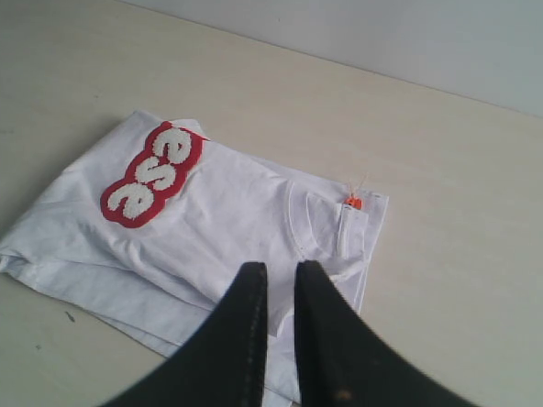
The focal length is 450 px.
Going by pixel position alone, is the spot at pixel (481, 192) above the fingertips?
yes

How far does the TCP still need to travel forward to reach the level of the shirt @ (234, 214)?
12.0 inches

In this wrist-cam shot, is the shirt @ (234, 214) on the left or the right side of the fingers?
left

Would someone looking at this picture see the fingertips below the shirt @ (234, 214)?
yes

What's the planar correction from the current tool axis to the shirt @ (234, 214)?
left by 1.6 inches / down by 4.9 inches

